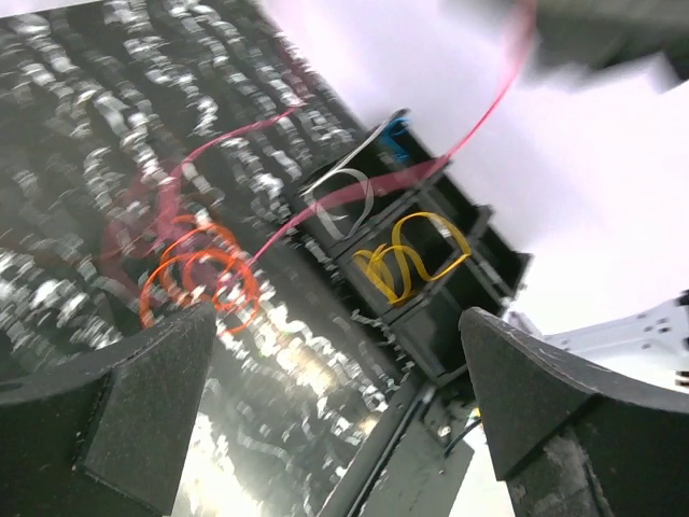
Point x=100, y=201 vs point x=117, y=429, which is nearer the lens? point x=117, y=429
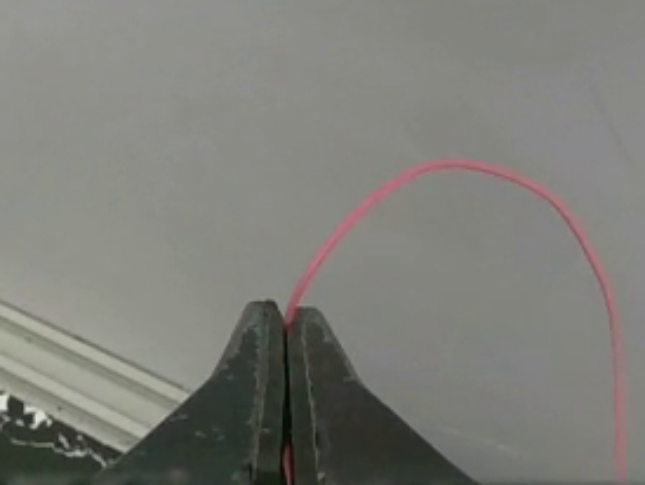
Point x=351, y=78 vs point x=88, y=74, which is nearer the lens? point x=351, y=78
